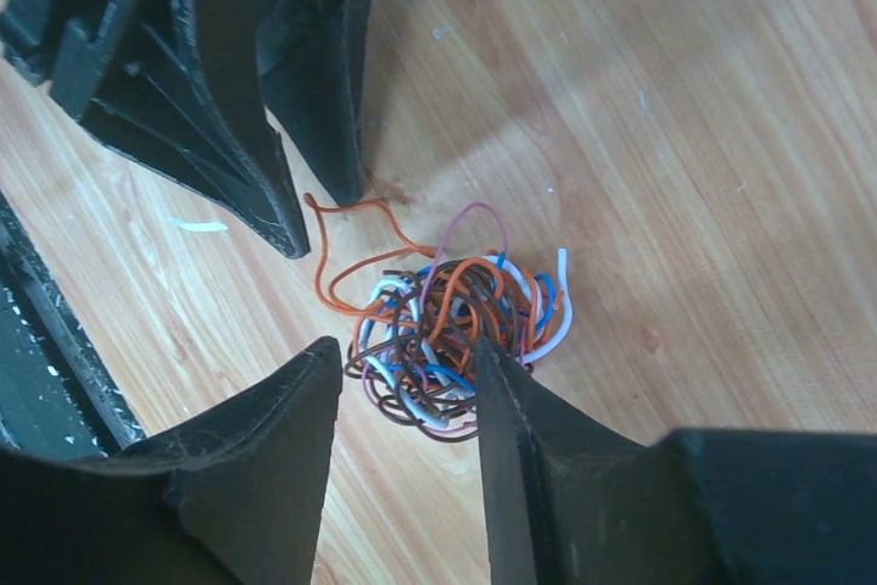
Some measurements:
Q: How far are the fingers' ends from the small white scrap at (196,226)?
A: ~14.8 centimeters
